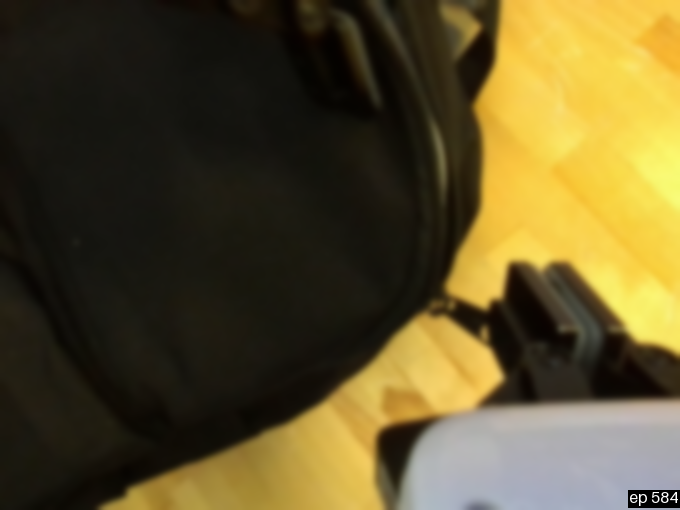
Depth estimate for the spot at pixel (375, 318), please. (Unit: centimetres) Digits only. 19.3
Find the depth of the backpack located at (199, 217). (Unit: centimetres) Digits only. 21.5
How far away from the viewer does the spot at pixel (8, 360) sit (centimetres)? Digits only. 21.4
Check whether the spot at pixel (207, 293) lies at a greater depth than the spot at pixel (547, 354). yes
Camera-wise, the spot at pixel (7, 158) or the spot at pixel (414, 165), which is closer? spot at pixel (414, 165)
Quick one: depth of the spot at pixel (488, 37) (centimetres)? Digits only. 26.3
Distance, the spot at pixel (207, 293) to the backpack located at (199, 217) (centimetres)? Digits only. 3.3
